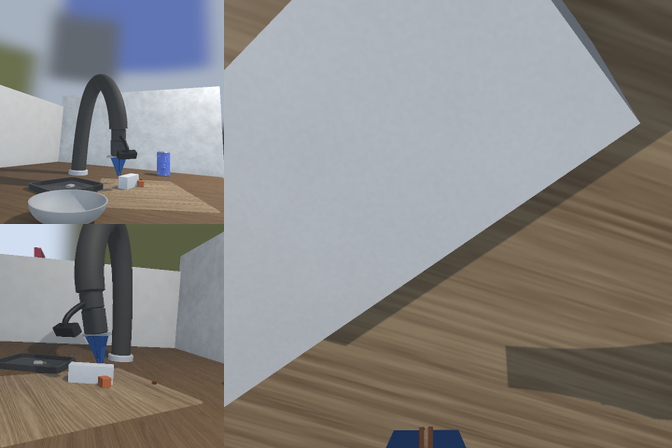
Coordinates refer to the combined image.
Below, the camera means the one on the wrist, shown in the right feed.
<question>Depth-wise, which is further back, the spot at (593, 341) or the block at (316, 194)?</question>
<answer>The spot at (593, 341).</answer>
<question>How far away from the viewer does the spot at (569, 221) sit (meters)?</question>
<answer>Around 0.115 m.</answer>
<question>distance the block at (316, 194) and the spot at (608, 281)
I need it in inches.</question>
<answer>Around 2.9 in.</answer>
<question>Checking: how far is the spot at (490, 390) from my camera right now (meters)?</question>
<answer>Around 0.141 m.</answer>
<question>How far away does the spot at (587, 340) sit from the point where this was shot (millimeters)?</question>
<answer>Around 130 mm.</answer>
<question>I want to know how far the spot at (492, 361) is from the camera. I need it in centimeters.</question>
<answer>Around 13.6 cm.</answer>
